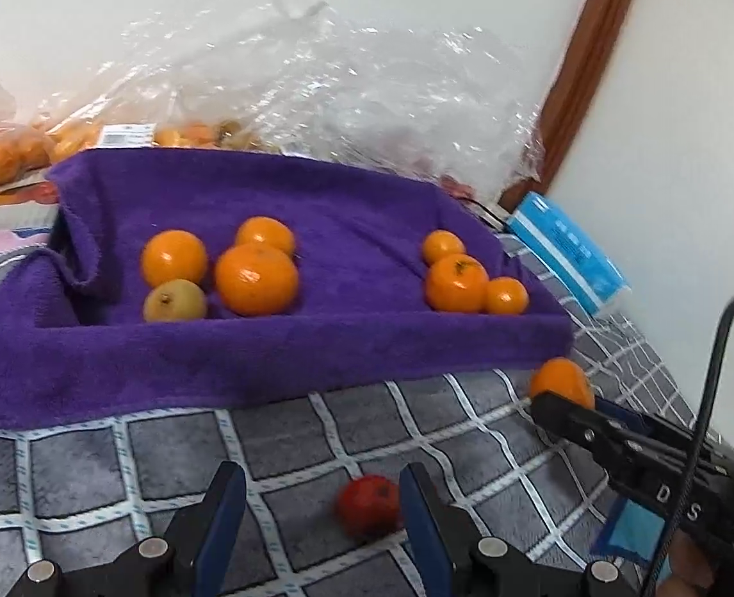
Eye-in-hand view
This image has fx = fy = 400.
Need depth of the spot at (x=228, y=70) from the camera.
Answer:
The spot at (x=228, y=70) sits about 12.5 inches away.
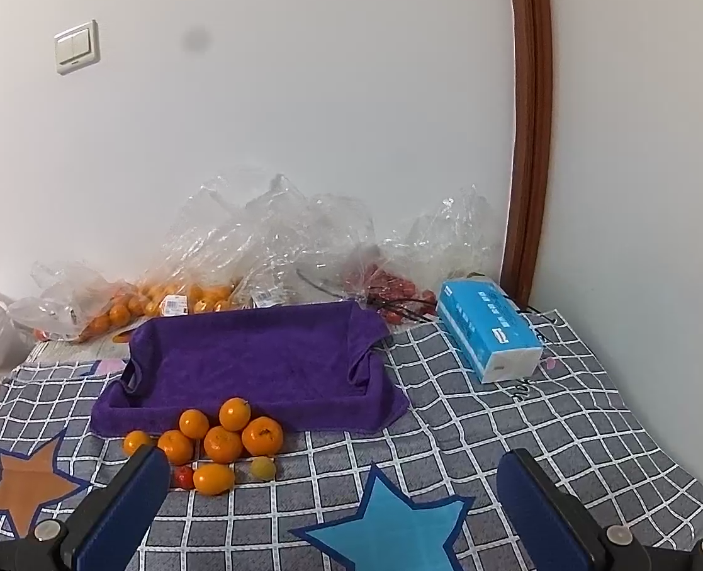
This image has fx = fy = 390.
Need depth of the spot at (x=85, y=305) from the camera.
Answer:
The spot at (x=85, y=305) sits about 20.3 inches away.
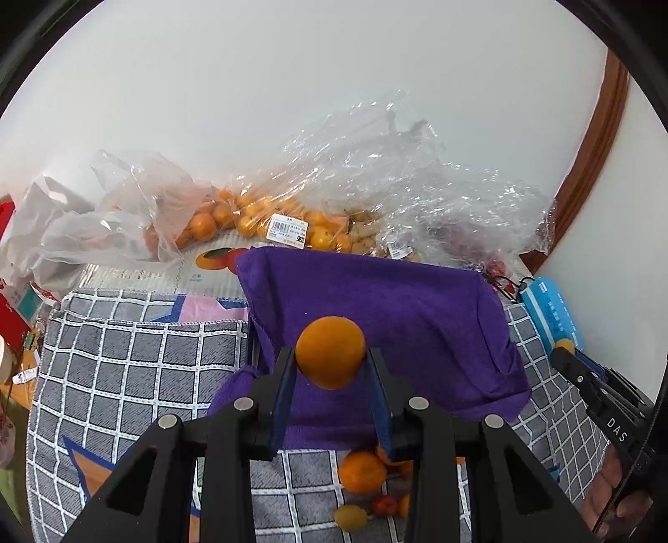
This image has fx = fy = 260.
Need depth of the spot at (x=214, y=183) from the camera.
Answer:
The spot at (x=214, y=183) sits about 13.9 inches away.
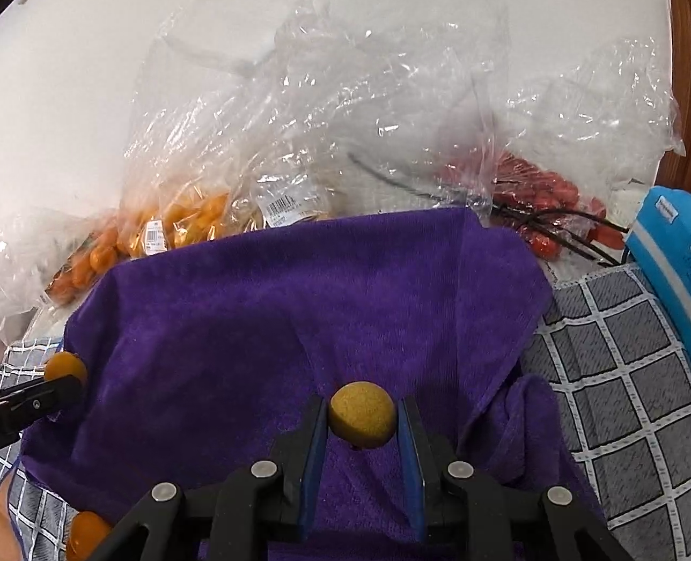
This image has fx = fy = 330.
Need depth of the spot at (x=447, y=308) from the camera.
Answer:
The spot at (x=447, y=308) sits about 7.3 inches away.
